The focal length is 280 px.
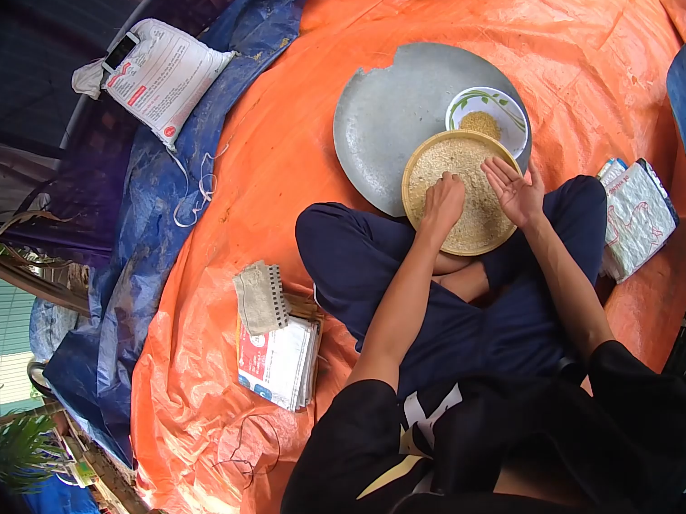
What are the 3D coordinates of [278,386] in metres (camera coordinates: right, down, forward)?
(-0.174, 0.346, 0.670)

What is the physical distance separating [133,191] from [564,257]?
1305mm

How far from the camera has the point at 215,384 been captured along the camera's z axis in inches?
32.69

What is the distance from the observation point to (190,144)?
34.10 inches

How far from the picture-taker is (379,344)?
14.89 inches

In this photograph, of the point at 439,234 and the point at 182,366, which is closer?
the point at 439,234

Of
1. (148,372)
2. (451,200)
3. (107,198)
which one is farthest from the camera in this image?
(148,372)

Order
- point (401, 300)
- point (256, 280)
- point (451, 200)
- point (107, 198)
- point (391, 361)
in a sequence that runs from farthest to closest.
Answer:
1. point (107, 198)
2. point (256, 280)
3. point (451, 200)
4. point (401, 300)
5. point (391, 361)

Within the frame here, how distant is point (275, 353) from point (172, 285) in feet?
1.543

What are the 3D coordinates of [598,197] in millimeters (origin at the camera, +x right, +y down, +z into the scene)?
(511, -111, 373)

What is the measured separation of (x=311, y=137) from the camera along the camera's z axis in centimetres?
71.1

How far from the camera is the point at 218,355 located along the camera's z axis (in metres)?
0.830

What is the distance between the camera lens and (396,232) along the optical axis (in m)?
0.572

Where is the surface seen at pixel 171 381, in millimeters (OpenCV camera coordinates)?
(-687, 501, 873)

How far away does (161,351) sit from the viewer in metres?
0.815

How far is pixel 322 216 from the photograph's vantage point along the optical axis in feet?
1.772

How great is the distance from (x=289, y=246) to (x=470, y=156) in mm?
507

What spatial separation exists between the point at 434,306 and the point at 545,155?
49.1cm

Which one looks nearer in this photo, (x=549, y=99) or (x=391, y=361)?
(x=391, y=361)

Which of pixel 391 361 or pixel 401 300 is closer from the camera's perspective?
pixel 391 361

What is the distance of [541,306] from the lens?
0.375 meters

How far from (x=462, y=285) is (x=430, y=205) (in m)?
0.184

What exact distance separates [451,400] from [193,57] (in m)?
1.141
